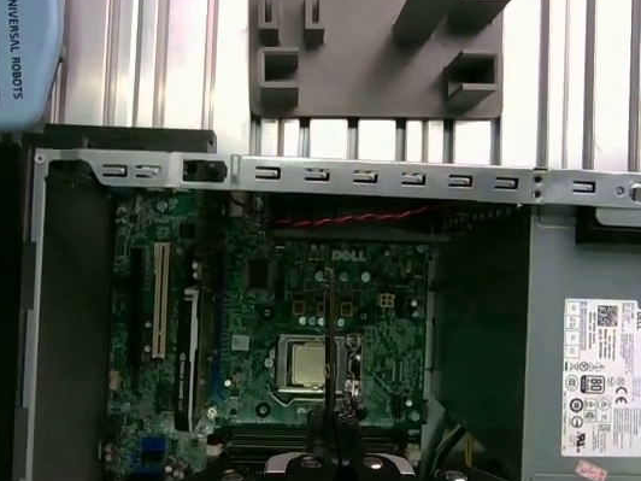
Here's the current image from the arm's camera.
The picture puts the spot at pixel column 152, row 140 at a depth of 237 mm.
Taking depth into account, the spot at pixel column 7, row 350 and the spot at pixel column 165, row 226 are 171 mm apart.
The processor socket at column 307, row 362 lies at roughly 363 mm from the camera.
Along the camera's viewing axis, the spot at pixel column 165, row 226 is 363 mm out.
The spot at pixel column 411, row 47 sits 388 mm from the camera.
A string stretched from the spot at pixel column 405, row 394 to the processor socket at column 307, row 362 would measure 82 mm.
